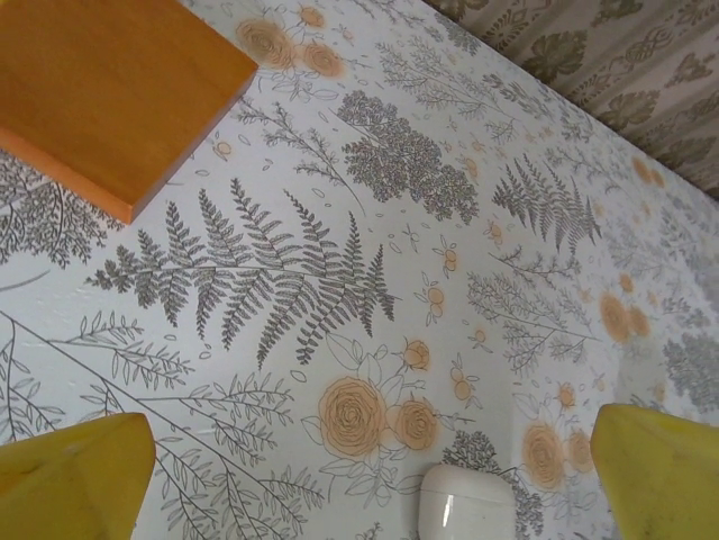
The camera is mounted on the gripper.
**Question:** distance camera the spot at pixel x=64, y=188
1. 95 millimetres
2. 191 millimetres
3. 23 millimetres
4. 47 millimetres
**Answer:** 2

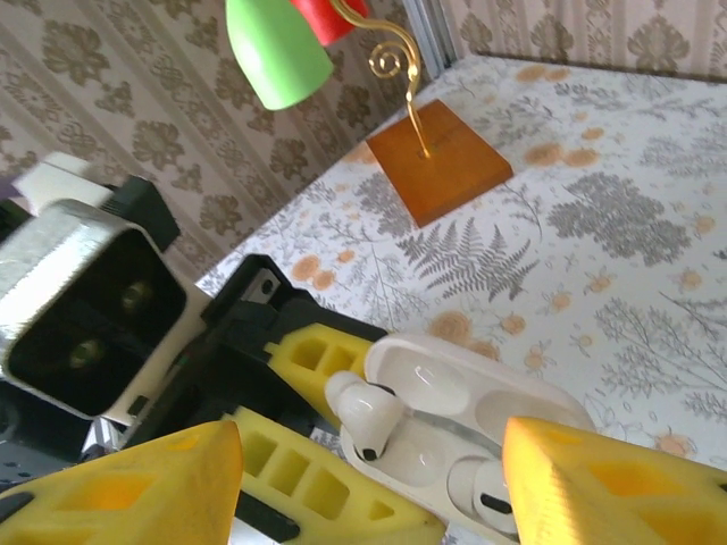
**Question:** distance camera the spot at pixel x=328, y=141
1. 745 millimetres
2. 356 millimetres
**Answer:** 1

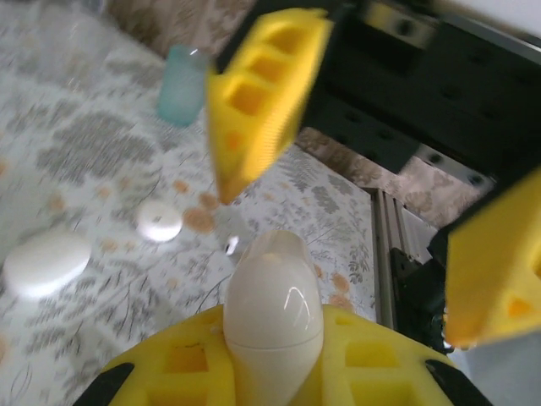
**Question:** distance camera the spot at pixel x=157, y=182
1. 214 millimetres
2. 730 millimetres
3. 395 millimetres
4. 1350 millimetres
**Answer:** 3

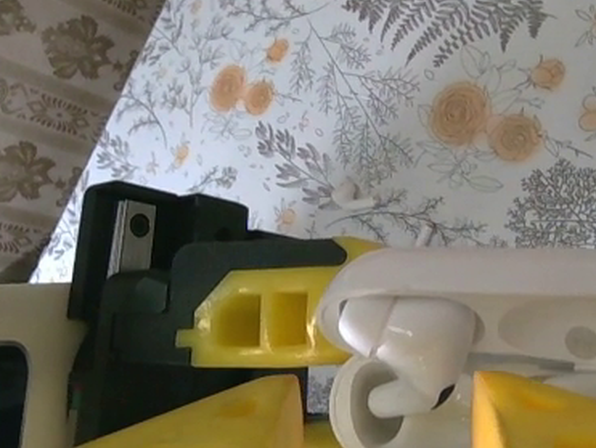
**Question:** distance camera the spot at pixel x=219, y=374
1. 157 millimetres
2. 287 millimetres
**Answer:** 1

